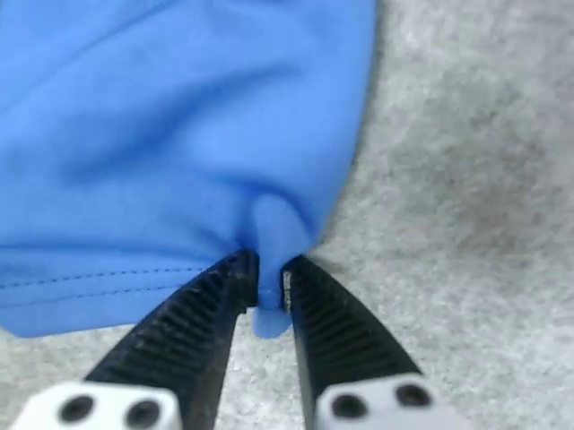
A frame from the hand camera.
Would the spot at (269, 94) be more than 200 millimeters from the camera in this shot? Answer yes or no.
No.
Give the depth of the spot at (491, 30) relative to the camera. Give it in mm. Tell me briefly.
Somewhere near 87 millimeters.
Does the spot at (124, 24) sit beyond the 60 millimeters mark from the camera? Answer yes or no.
Yes.
Roughly how much farther back than the spot at (162, 378) is the spot at (65, 243), in mm? Answer in a sentence.
Depth difference is 36 millimeters.
How far does the spot at (39, 194) lie from the point of view of this shot, in mm? Tell me briefly.
Around 110 millimeters.
distance from camera to the spot at (174, 409), in mm? Answer in a sentence.
I'd say 73 millimeters.
